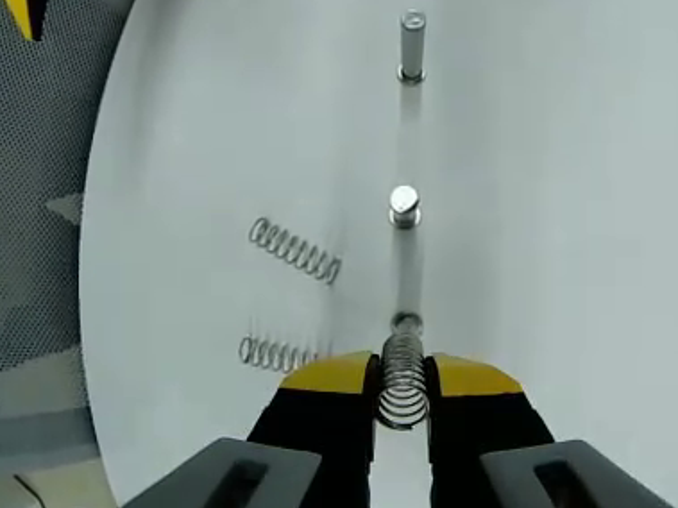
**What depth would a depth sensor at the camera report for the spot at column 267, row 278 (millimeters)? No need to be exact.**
218 mm.

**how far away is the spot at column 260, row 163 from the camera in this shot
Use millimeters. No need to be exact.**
219 mm.

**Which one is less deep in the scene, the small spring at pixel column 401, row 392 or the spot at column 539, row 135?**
The small spring at pixel column 401, row 392.

